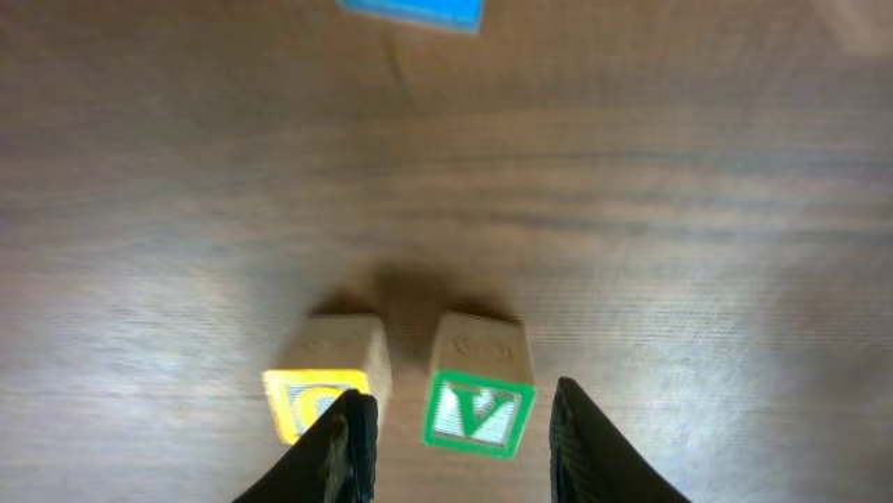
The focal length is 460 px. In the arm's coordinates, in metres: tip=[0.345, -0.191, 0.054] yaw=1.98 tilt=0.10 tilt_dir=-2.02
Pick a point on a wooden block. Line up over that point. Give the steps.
Wooden block: pixel (482, 396)
Where the gripper would land: (457, 287)
Gap right in the picture ~ 0.009 m
Gap up in the picture ~ -0.020 m
Picture right, in the arm's axes = (cos(yaw), sin(yaw)) = (cos(1.98), sin(1.98)) = (-0.398, 0.917)
Picture up, in the arm's axes = (-sin(yaw), cos(yaw)) = (-0.917, -0.398)
Move = gap right * picture right + gap up * picture up = 0.009 * (-0.398, 0.917) + (-0.020) * (-0.917, -0.398) = (0.015, 0.016) m
Goal = tip + move = (0.345, -0.191) + (0.015, 0.016) = (0.360, -0.175) m
Distance to move = sqrt(0.015**2 + 0.016**2) = 0.022 m
Lined up to begin with (within 0.02 m)? 0.022 >= 0.02, so no
